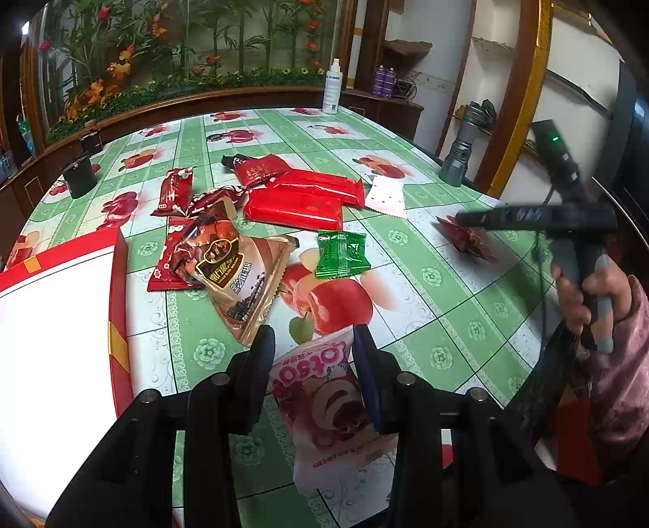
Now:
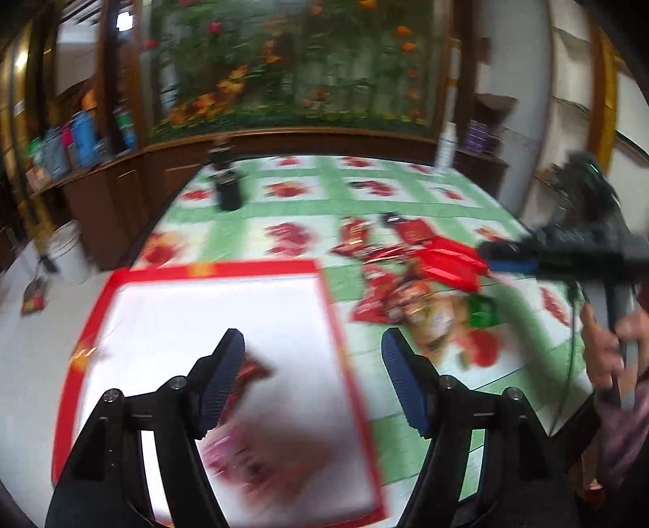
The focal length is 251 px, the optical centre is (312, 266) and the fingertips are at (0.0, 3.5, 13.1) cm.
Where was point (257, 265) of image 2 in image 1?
[68, 248]
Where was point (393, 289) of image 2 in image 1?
[177, 243]
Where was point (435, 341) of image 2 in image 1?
[240, 305]
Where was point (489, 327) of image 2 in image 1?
[354, 275]
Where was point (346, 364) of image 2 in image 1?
[121, 349]
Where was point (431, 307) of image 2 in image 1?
[239, 259]
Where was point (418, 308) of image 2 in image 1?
[200, 262]
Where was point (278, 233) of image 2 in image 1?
[109, 208]
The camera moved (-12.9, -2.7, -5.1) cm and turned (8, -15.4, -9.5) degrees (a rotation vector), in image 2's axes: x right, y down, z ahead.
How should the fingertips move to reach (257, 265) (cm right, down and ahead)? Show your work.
In image 1: (68, 248)
Lens distortion: too large to triangulate
Estimated depth ≈ 27.3 cm
Right of the camera = (x - centre x) × depth / focal length = (257 - 312) × 27.3 / 251 = -6.0 cm
Down from the camera = (y - centre y) × depth / focal length = (265 - 266) × 27.3 / 251 = -0.1 cm
Offset = (right, down, depth) - fingertips = (-6.0, -0.1, 27.3) - (0.0, 3.5, 13.1) = (-6.0, -3.6, 14.2) cm
If I closed now, would that point be between the fingertips? no
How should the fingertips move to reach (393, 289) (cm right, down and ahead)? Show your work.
In image 1: (177, 243)
Lens distortion: too large to triangulate
Estimated depth ≈ 24.0 cm
Right of the camera ≈ 8.0 cm
Down from the camera ≈ 2.3 cm
Offset = (right, down, depth) - fingertips = (8.0, 2.3, 24.0) - (0.0, 3.5, 13.1) = (8.0, -1.2, 10.9) cm
If I closed now, would that point be between the fingertips? no
